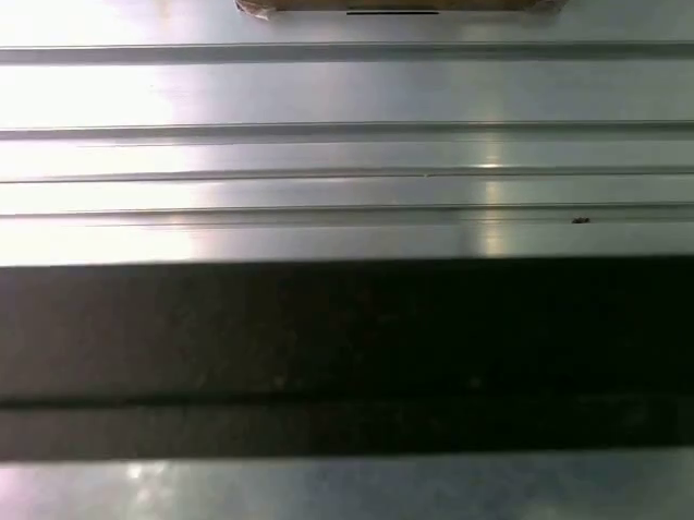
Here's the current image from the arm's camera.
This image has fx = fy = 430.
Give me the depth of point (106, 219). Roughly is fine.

21 cm.

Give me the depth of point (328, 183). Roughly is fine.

21 cm.

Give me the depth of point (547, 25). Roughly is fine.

21 cm.

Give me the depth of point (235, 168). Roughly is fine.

21 cm.

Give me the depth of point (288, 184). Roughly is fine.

21 cm.

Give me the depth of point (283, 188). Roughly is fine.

21 cm.

